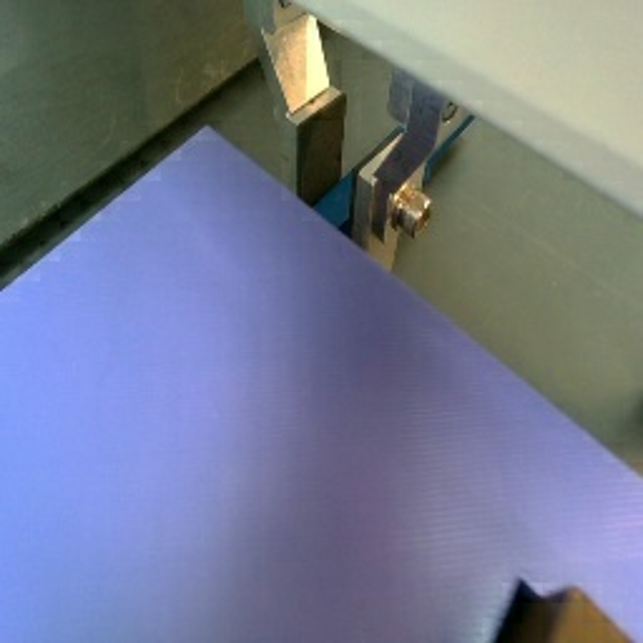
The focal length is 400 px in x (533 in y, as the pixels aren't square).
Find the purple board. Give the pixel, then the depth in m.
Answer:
(277, 428), 0.067 m

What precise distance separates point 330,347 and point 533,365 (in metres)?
0.09

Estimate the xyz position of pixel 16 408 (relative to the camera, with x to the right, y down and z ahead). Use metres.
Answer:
(-0.053, 0.011, 0.069)

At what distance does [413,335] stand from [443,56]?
0.04 metres

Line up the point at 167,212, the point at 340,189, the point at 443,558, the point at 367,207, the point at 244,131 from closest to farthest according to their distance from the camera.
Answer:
the point at 443,558, the point at 167,212, the point at 367,207, the point at 340,189, the point at 244,131

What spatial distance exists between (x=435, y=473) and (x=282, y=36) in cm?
10.6

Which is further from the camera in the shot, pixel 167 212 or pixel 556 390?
pixel 556 390

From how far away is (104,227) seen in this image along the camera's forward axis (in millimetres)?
88

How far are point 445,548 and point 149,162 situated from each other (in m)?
0.18

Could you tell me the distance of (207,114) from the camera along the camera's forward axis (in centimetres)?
20.1

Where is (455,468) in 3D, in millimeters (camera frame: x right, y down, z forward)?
(23, 18, 63)

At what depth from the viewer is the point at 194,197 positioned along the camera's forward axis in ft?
0.30

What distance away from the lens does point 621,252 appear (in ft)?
0.51

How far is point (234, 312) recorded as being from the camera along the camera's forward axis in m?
0.08

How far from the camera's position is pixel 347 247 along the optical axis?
8.4cm

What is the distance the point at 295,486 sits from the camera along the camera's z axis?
6.3 centimetres

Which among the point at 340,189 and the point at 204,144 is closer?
the point at 204,144

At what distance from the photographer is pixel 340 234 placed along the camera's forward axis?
0.282 ft
